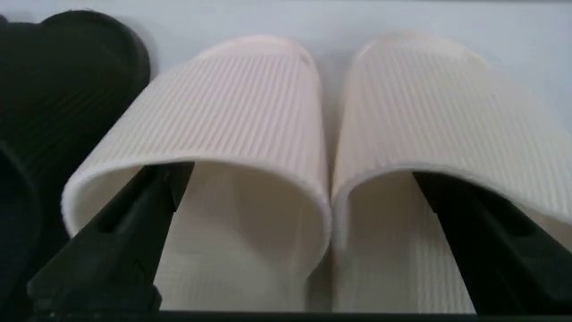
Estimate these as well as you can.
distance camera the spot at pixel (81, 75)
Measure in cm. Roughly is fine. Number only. 15
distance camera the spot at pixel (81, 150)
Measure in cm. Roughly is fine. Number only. 13
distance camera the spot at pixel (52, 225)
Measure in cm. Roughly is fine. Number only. 12
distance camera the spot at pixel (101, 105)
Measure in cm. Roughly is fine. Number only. 15
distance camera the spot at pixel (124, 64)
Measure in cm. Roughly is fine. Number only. 18
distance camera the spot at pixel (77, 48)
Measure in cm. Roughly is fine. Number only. 16
